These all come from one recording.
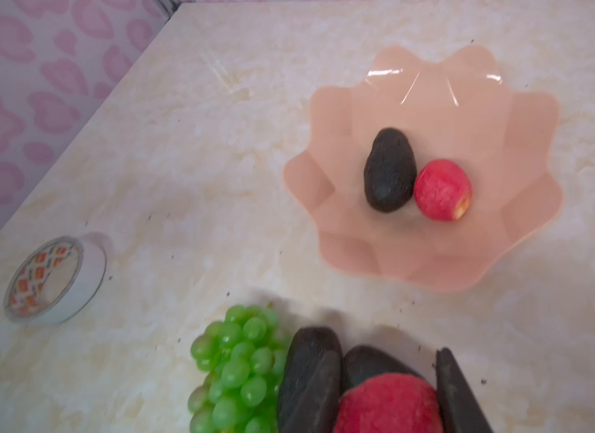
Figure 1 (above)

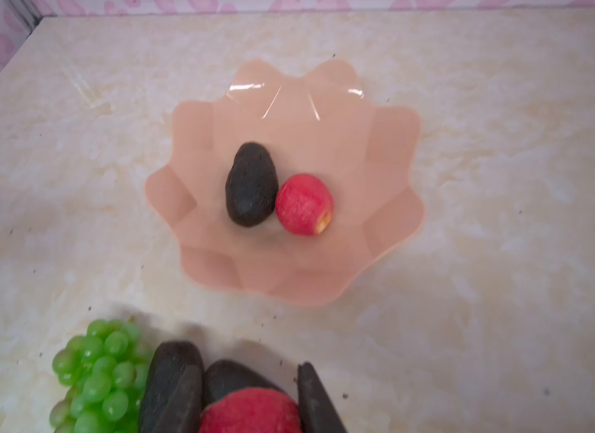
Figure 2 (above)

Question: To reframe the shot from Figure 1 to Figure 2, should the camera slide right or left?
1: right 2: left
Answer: 1

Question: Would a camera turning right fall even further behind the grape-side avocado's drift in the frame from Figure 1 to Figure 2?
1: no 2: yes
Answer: 2

